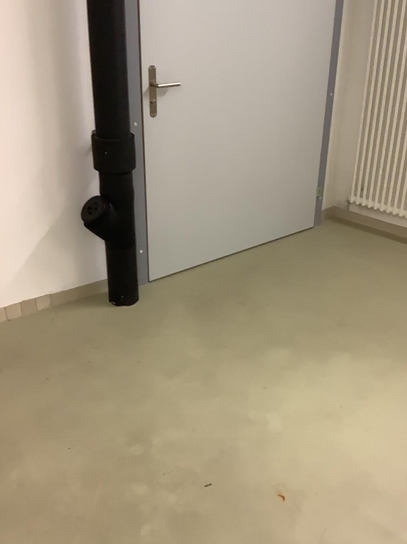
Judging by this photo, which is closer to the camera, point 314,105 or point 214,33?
point 214,33

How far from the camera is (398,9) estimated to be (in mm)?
3623

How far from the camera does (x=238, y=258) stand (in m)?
3.75

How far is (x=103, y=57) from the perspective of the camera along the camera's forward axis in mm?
2857

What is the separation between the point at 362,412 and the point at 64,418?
1.14 m

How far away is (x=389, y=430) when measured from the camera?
235cm

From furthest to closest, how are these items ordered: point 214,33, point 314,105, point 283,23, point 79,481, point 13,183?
point 314,105 > point 283,23 > point 214,33 > point 13,183 > point 79,481

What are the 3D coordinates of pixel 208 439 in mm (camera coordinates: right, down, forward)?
(19, 608, 2305)

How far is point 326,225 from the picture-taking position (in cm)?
432

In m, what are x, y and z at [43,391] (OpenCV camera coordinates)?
(-0.64, 0.47, 2.55)

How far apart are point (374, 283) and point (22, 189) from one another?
1.88m

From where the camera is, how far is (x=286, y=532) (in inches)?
75.2

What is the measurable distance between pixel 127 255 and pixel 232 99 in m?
1.04

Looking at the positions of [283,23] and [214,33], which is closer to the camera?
[214,33]

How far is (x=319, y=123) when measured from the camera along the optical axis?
13.4ft

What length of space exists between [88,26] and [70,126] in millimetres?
431

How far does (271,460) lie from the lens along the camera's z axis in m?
2.21

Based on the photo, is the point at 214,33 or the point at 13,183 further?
the point at 214,33

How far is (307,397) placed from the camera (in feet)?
8.33

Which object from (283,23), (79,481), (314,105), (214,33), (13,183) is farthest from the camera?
(314,105)

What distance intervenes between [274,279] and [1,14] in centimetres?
183

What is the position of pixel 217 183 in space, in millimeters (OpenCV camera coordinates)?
(80, -489, 3587)

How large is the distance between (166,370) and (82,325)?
21.7 inches
